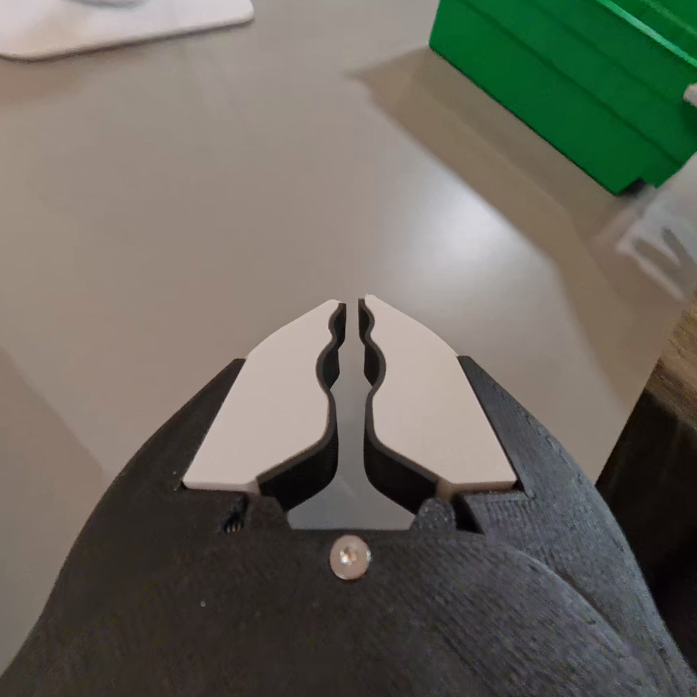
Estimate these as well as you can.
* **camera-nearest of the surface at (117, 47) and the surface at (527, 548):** the surface at (527, 548)
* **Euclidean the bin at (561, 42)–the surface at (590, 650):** 41 centimeters
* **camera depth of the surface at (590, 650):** 4 centimeters
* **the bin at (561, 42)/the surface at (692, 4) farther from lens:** the surface at (692, 4)
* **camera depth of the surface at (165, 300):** 19 centimeters
